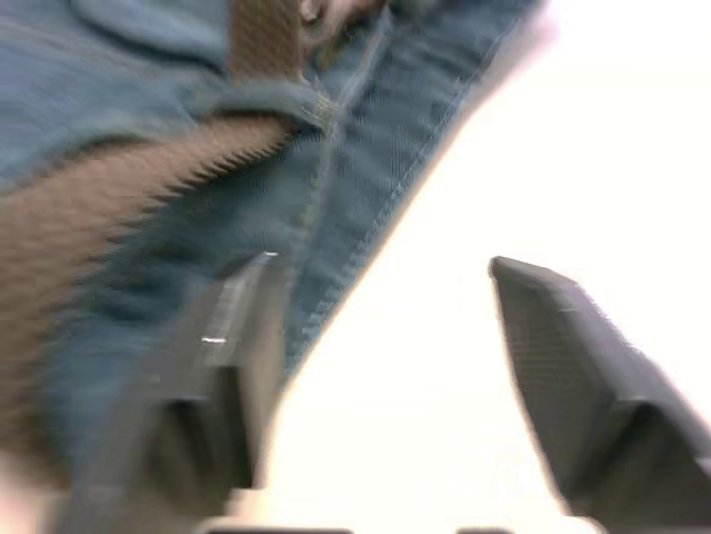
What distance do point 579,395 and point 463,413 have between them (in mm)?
69

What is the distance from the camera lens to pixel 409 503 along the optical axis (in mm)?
118

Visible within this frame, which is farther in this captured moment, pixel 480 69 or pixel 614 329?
pixel 480 69

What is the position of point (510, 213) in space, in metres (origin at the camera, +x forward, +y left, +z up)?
(0.177, -0.064, 0.021)

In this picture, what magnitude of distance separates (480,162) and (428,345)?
9.1 cm

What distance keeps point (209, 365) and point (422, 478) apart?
0.085m

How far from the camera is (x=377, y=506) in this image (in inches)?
4.59

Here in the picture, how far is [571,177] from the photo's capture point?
0.629 ft

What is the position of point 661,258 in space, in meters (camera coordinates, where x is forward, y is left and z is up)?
(0.171, -0.122, 0.002)

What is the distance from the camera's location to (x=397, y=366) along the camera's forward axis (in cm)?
13.8

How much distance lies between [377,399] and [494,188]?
0.103 metres

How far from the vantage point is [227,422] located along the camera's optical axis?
66 millimetres

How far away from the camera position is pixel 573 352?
6.8cm

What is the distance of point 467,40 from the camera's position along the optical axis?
210mm

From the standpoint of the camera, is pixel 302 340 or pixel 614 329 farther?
pixel 302 340

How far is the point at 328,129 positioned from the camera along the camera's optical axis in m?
0.167

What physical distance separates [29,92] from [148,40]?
5.6 centimetres

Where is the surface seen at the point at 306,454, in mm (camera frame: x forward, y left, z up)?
(122, 13, -53)

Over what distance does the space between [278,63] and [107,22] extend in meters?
0.105

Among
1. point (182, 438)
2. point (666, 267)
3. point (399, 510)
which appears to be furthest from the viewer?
point (666, 267)

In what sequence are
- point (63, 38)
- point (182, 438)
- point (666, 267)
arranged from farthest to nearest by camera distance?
point (63, 38) → point (666, 267) → point (182, 438)

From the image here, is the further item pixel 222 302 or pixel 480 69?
pixel 480 69

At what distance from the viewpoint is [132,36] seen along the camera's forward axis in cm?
20.4
